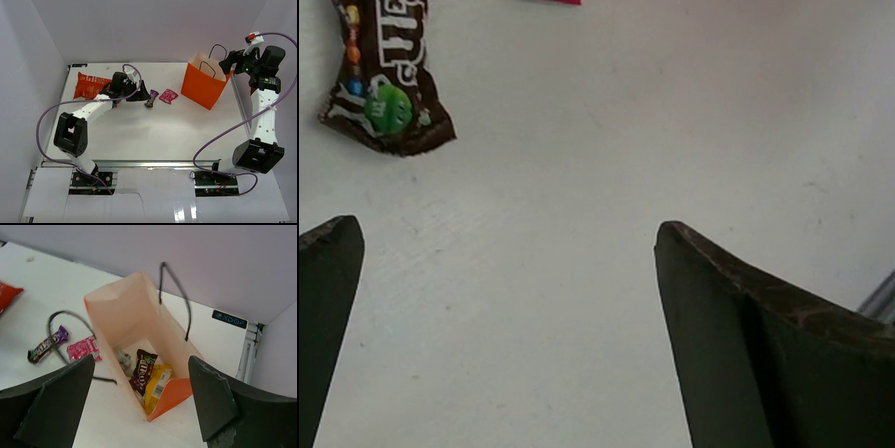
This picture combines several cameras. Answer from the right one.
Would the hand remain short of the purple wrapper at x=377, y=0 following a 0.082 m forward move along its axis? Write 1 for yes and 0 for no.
1
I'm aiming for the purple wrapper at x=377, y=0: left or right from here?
Left.
